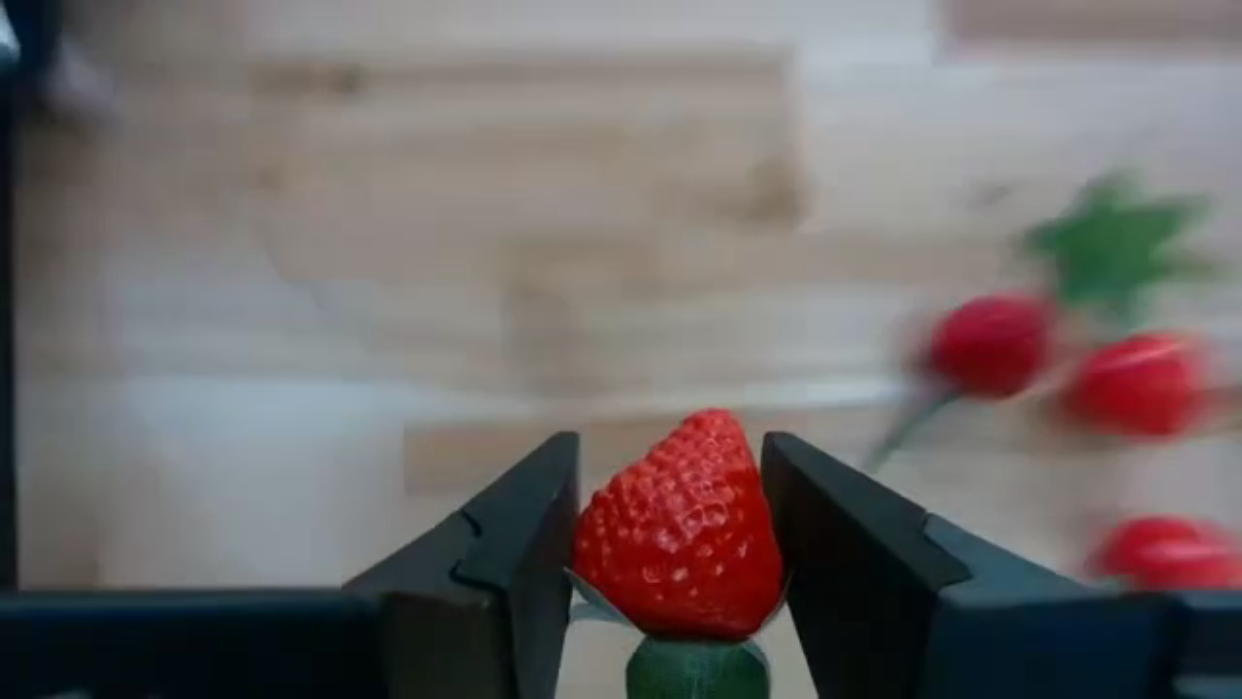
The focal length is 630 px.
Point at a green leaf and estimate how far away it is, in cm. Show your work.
Position in the image: (680, 668)
Endpoints: (627, 667), (767, 667)
Span in pixels = 767 - 627 = 140 px
True span ≈ 2.0 cm
Depth = focal length · true span / span in pixels = 630 · 2.0 / 140 = 9.0 cm
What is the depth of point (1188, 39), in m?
0.16
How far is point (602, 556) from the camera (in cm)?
8.9
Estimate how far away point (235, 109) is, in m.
0.14
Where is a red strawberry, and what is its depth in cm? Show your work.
Position in the image: (674, 536)
Endpoints: (632, 467), (760, 626)
Span in pixels = √((760 - 632)² + (626 - 467)²) = 204 px
True span ≈ 2.9 cm
Depth = focal length · true span / span in pixels = 630 · 2.9 / 204 = 9.0 cm
